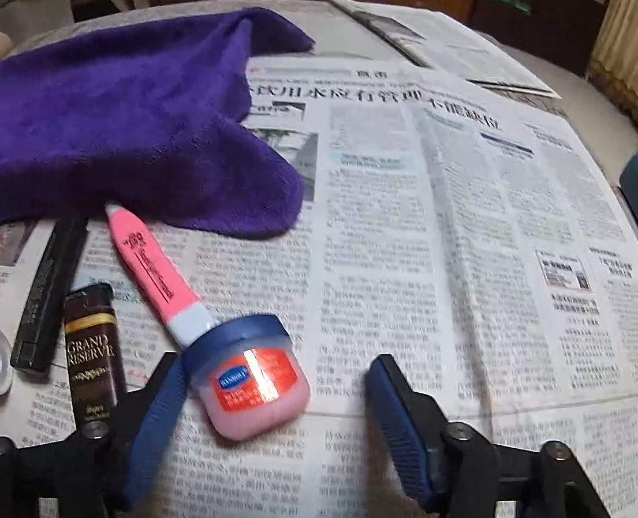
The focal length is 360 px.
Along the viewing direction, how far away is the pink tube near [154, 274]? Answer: Roughly 126 millimeters.
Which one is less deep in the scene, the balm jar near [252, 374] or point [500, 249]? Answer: The balm jar near [252, 374], by the look of it.
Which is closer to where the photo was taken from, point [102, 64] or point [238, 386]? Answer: Point [238, 386] is nearer.
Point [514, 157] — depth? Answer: 217 millimeters, roughly.
